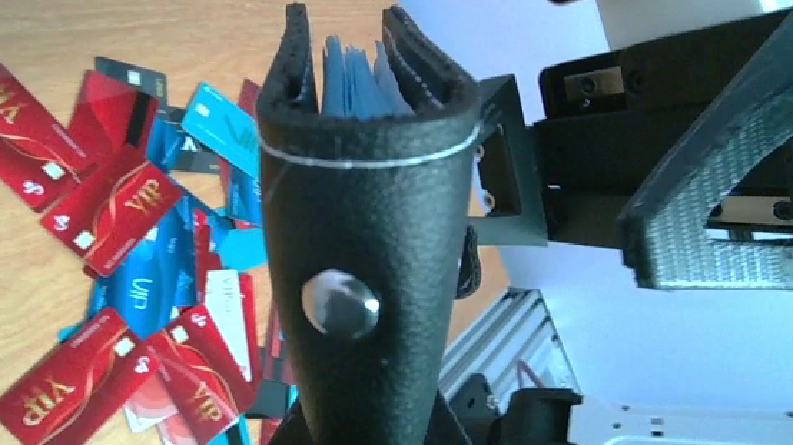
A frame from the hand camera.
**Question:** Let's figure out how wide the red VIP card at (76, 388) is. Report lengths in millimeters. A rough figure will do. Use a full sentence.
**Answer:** A gripper closing on the red VIP card at (76, 388) needs an opening of about 52 millimetres.

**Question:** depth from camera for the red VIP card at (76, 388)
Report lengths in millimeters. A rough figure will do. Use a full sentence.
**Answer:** The range from the camera to the red VIP card at (76, 388) is 336 millimetres.

